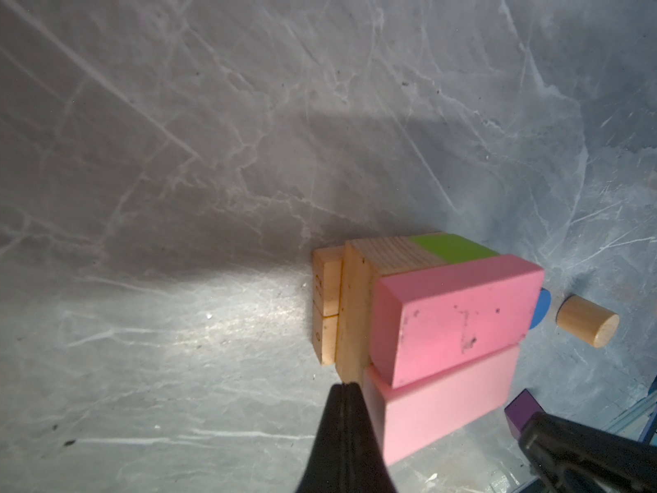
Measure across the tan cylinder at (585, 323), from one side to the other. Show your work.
Real size ≈ 2.9 cm
Edge pixels: (578, 337), (596, 304)
Size in the image = sqrt((596 - 578)^2 + (337 - 304)^2) = 38 px
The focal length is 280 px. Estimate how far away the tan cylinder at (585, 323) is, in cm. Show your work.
Depth = focal length * real size / size in the image = 280 * 2.9 / 38 = 21.4 cm
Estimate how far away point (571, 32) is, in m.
0.146
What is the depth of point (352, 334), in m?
0.109
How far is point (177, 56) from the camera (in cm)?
8.5
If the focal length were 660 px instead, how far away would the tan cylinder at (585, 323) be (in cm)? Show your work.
Depth = focal length * real size / size in the image = 660 * 2.9 / 38 = 50.4 cm
